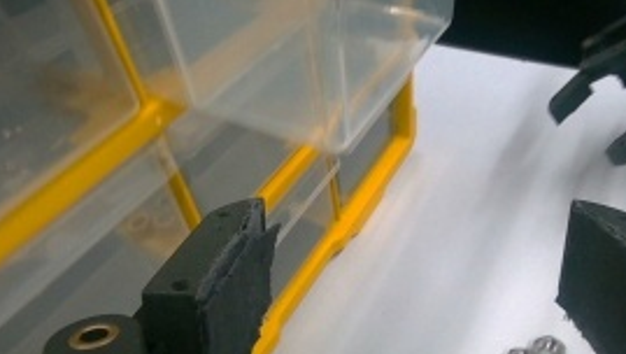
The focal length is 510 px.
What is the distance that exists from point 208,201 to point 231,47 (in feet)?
0.37

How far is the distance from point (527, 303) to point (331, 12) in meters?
0.29

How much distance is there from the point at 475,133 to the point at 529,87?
10.7 cm

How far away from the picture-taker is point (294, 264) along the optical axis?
377mm

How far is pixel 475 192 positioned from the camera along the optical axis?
1.480ft

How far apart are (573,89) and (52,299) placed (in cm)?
37.1

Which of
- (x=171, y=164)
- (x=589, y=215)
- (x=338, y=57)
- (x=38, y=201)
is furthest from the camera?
(x=171, y=164)

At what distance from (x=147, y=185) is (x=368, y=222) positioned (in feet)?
0.82

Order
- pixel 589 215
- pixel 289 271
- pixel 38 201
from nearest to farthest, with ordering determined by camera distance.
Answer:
pixel 589 215 < pixel 38 201 < pixel 289 271

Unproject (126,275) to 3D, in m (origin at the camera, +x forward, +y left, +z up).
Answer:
(0.245, 0.086, -0.046)

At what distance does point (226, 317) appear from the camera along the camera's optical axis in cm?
7.8

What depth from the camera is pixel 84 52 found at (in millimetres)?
193

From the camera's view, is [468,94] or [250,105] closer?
[250,105]

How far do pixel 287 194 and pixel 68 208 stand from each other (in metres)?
0.15

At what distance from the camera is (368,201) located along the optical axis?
0.43 meters

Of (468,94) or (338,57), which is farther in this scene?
(468,94)

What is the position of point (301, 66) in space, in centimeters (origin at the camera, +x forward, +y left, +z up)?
(17.7, 0.3, 3.8)

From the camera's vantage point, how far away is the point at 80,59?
7.57 inches

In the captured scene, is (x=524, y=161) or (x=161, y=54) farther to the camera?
(x=524, y=161)

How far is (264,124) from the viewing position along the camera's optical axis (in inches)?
7.82

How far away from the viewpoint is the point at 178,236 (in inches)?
10.47

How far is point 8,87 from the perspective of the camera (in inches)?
6.87

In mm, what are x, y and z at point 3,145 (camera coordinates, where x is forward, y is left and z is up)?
(178, 100, 10)
